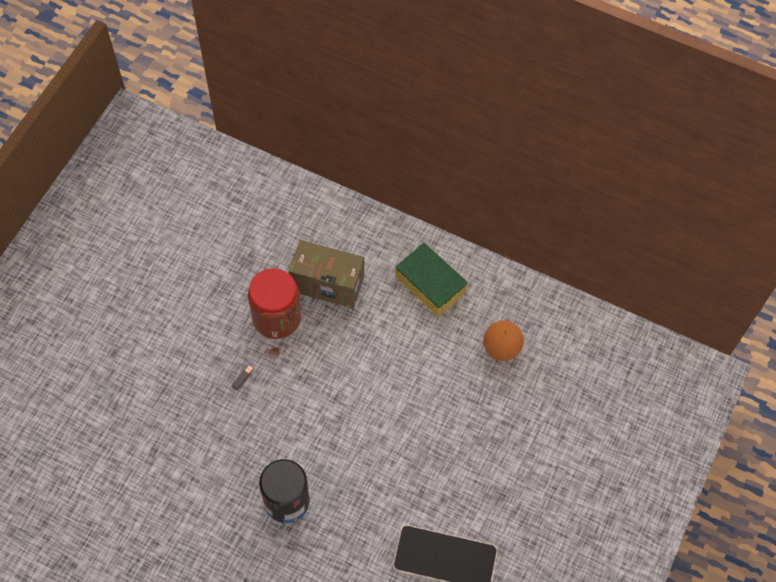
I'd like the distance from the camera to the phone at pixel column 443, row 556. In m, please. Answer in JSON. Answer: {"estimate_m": 2.01}
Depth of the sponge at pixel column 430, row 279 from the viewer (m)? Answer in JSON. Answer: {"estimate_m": 2.19}
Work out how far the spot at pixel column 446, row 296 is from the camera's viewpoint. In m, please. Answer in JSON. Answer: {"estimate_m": 2.18}
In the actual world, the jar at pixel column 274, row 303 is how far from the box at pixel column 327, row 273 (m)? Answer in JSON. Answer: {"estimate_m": 0.12}
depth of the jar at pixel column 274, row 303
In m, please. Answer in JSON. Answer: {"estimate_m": 2.08}
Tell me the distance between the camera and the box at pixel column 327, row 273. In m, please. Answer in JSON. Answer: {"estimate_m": 2.15}
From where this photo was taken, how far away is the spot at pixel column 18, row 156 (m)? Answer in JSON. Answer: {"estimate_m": 2.15}
